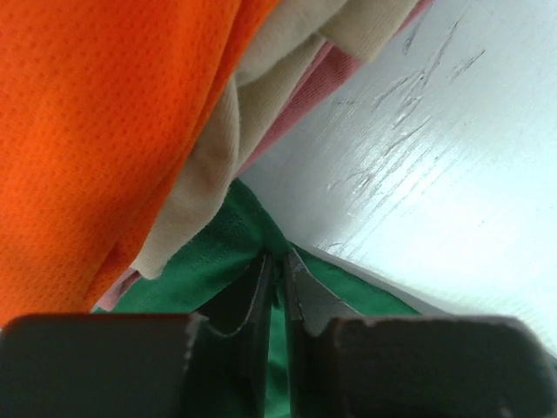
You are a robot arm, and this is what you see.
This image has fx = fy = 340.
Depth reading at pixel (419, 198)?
132 millimeters

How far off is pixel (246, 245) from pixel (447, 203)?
82 millimeters

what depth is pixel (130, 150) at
61 millimeters

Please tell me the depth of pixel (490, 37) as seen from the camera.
105 millimeters

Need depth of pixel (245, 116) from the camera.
81 millimeters

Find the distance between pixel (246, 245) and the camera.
143 millimeters

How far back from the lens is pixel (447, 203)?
132 millimeters

